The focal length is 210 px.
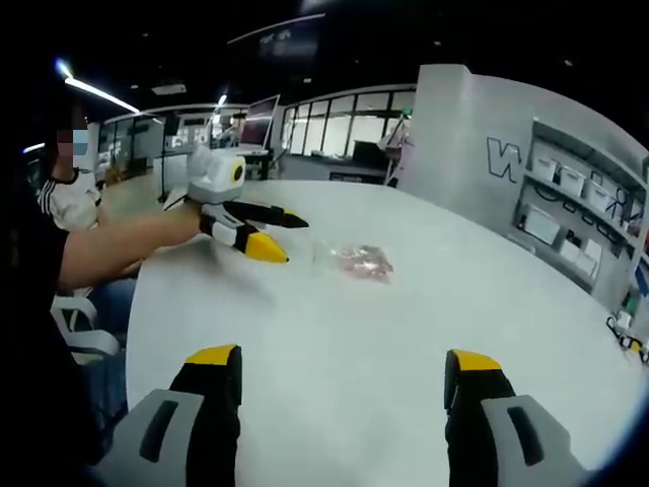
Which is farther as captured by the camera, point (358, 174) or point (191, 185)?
point (358, 174)

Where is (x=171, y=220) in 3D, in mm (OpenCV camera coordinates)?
(-232, -46, 233)

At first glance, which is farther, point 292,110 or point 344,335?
point 292,110

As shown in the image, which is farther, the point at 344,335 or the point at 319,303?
the point at 319,303

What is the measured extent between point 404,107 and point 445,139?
1398 millimetres

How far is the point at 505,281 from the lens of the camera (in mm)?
389

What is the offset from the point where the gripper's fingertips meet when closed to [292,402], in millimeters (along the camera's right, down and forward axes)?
(-46, 60, 6)

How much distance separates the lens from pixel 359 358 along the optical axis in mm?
185

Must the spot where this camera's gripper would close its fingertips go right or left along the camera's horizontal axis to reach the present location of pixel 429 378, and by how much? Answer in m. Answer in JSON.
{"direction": "right", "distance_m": 0.077}

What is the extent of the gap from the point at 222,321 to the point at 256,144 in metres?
0.834

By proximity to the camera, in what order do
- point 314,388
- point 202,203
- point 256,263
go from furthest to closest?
1. point 256,263
2. point 202,203
3. point 314,388

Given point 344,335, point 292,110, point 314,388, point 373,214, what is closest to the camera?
point 314,388

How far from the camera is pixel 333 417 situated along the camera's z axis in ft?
0.418

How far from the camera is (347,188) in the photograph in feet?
3.283

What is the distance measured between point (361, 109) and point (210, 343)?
4691 millimetres

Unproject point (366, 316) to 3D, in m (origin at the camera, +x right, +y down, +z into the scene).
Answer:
(0.034, 0.073, 0.241)

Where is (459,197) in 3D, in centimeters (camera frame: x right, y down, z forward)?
(154.8, -70.7, 234.3)

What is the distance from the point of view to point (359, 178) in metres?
2.787

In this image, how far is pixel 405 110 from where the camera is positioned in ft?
9.947

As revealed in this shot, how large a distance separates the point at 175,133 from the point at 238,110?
2.598 m

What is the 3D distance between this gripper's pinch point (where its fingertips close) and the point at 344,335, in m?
0.087

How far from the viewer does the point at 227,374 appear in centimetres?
7.2

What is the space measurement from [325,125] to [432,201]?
11.139 feet

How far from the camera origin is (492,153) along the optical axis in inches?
76.37

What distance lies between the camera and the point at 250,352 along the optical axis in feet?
0.551

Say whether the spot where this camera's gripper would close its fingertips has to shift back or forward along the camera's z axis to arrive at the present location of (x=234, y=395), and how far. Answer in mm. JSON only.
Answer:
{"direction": "back", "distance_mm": 56}

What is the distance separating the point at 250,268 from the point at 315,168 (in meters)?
2.649
